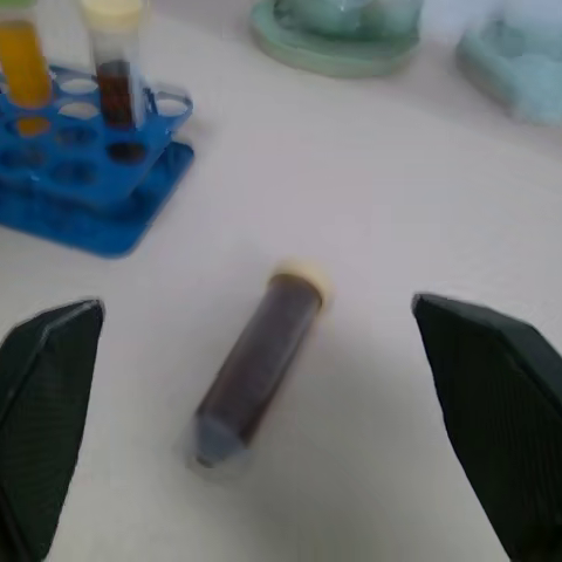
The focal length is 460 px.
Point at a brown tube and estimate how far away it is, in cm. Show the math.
Position in the image: (256, 362)
Edges: (205, 465), (303, 273)
Span in the image = sqrt((303 - 205)**2 + (465 - 273)**2) = 216 px
True span ~ 10.3 cm
Distance from the camera = focal length * true span / span in the image = 460 * 10.3 / 216 = 21.9 cm
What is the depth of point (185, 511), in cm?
18.5
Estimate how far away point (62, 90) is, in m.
0.32
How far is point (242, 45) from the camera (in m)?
0.51
